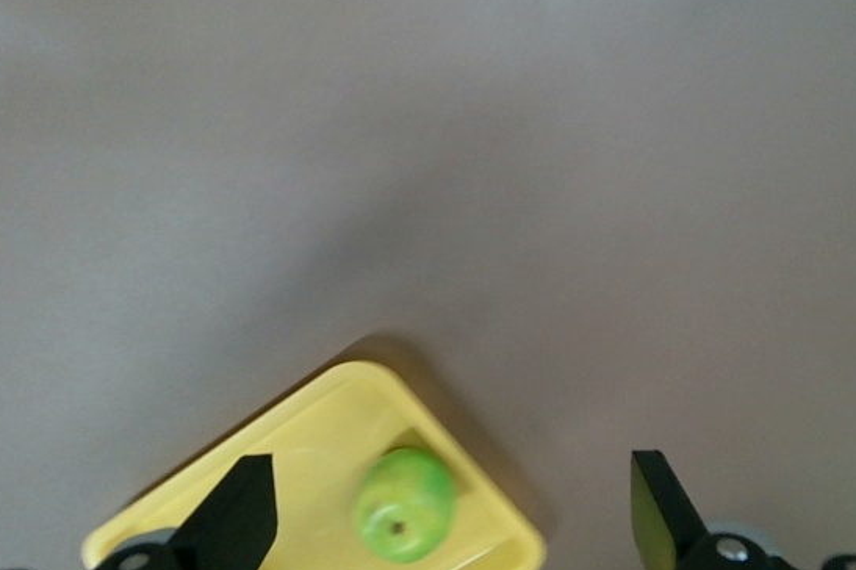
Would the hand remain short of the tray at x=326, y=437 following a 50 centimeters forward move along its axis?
nope

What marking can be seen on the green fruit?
A small dark spot

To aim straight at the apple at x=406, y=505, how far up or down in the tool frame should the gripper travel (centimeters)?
down: 17.7 centimeters

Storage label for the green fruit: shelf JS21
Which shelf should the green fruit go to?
The green fruit should go to shelf JS21.

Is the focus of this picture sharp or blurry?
Blurry

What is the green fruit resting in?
A yellow tray

